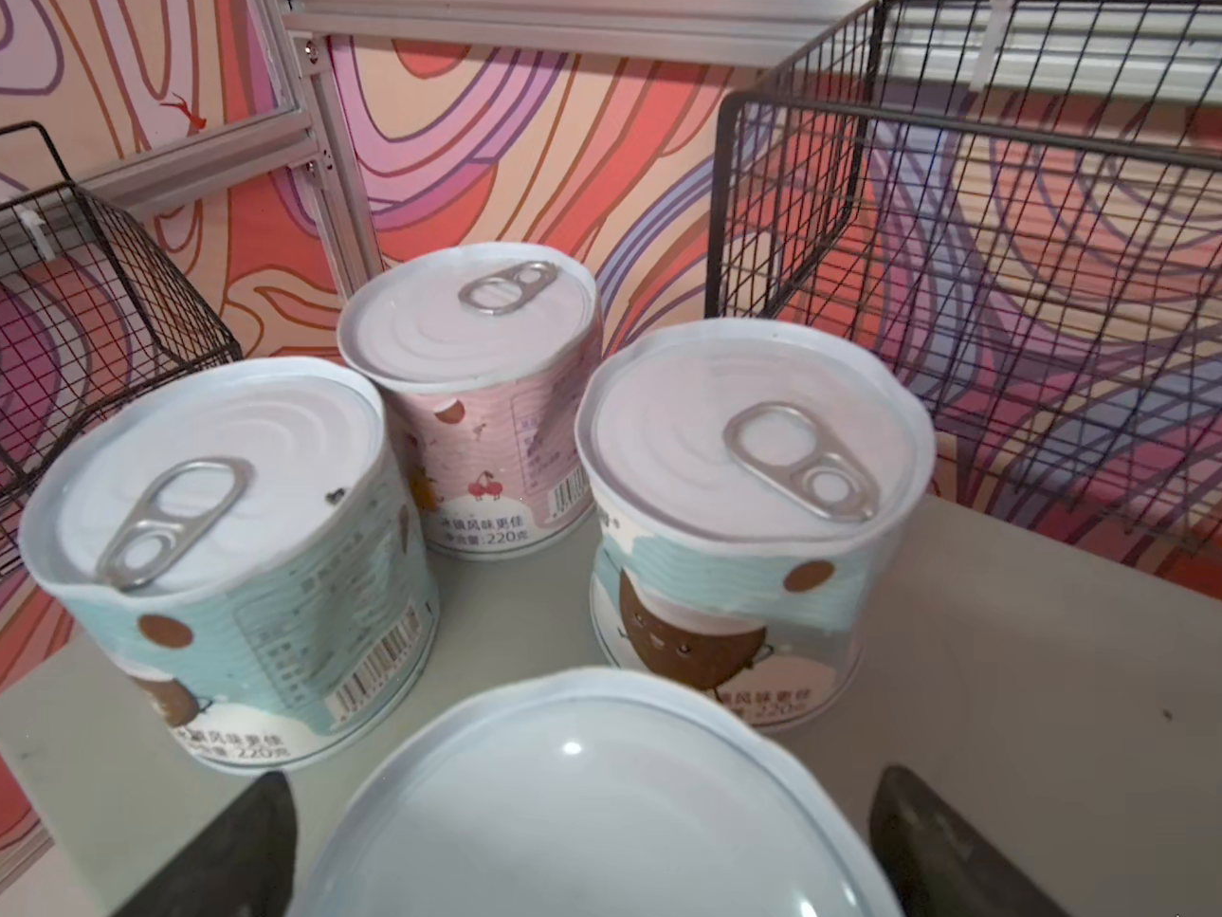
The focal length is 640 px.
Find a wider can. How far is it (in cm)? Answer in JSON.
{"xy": [221, 534], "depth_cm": 12.8}
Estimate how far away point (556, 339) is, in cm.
17.2
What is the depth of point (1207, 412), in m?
0.303
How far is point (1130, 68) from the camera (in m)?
0.224
